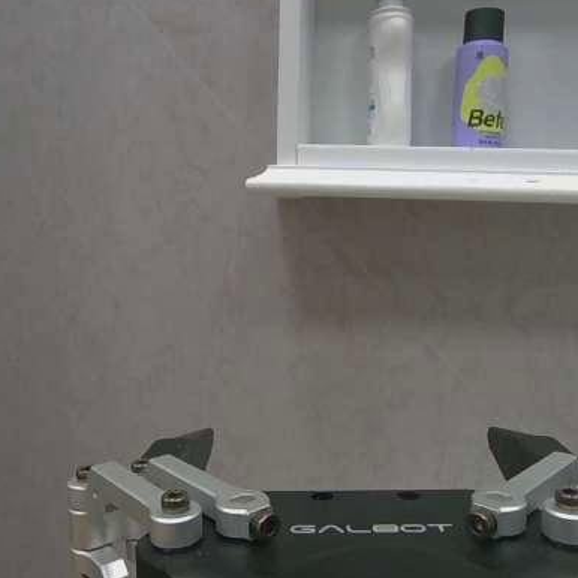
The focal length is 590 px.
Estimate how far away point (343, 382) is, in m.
0.613
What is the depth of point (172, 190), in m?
0.610
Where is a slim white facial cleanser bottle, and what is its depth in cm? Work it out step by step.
Pixel: (390, 20)
Opposite edges: (370, 59), (411, 59)
Apparent span = 411 − 370 = 41 px
Physical span ≈ 3.5 cm
Depth = focal length × physical span / apparent span = 590 × 3.5 / 41 = 50.4 cm
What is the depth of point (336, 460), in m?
0.627
